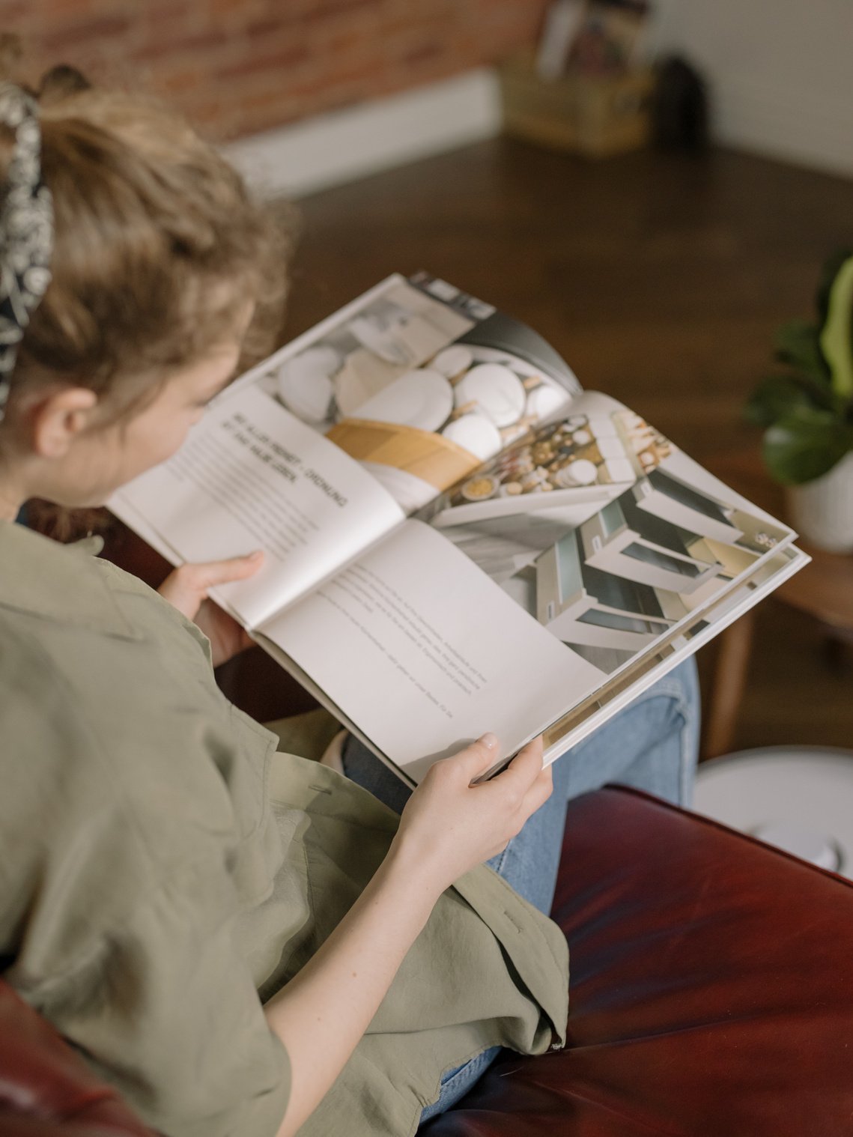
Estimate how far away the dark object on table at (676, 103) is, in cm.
302.0
